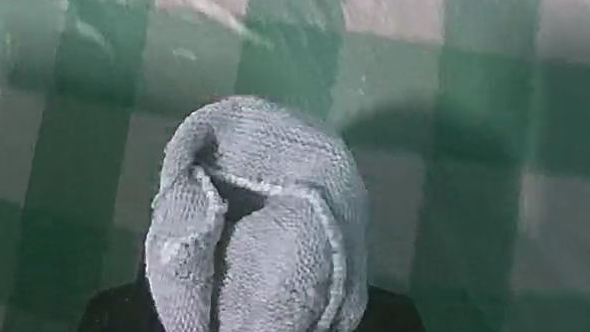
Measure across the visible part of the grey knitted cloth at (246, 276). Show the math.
Real span ~ 3.3 cm
Opposite edges: (147, 276), (367, 276)
Span in the image = 367 - 147 = 220 px
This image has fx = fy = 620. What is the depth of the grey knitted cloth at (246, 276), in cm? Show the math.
Depth = focal length * real span / span in the image = 620 * 3.3 / 220 = 9.3 cm
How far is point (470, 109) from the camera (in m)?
0.177
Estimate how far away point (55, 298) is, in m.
0.181
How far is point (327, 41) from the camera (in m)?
0.187
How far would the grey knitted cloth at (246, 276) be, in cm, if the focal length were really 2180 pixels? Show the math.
Depth = focal length * real span / span in the image = 2180 * 3.3 / 220 = 32.7 cm
